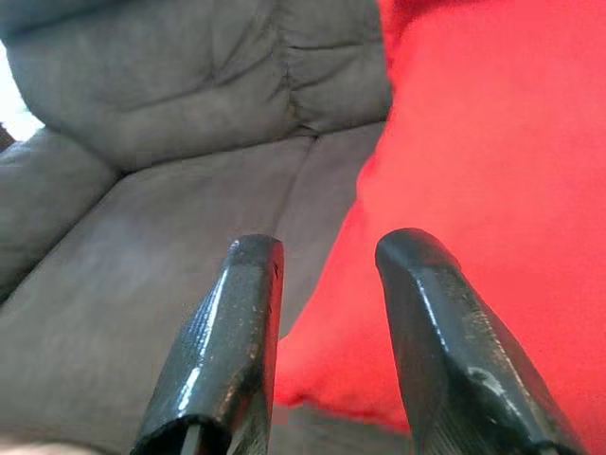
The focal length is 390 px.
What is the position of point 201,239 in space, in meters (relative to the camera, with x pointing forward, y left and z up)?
(0.556, 0.152, -0.018)

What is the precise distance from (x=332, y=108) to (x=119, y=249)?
1.415 feet

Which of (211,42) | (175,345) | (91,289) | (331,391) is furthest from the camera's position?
(211,42)

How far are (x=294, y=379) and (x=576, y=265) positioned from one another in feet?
0.67

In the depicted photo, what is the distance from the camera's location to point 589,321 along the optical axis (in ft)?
0.71

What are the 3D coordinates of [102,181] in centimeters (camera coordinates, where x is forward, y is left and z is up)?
(85.4, 45.4, 10.0)

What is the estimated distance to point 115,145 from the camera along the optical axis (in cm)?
84.2

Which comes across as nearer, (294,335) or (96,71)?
(294,335)

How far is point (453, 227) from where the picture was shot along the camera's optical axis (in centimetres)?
27.8

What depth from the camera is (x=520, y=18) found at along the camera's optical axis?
1.492ft

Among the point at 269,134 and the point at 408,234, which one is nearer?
the point at 408,234

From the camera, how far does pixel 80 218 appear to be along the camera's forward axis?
800mm

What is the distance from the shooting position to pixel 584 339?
0.21m

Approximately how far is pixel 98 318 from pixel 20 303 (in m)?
0.21

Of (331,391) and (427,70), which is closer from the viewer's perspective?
(331,391)

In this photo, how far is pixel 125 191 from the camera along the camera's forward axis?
2.622 ft

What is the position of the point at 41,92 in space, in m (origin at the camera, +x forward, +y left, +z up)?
(0.842, 0.583, 0.295)

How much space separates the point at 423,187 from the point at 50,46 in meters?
0.88

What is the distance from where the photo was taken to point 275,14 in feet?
2.15

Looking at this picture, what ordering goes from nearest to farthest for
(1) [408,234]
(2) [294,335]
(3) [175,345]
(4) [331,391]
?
(3) [175,345], (1) [408,234], (4) [331,391], (2) [294,335]

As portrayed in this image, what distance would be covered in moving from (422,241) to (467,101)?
34.3 centimetres

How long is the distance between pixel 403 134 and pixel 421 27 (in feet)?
0.80

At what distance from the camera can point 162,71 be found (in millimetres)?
753
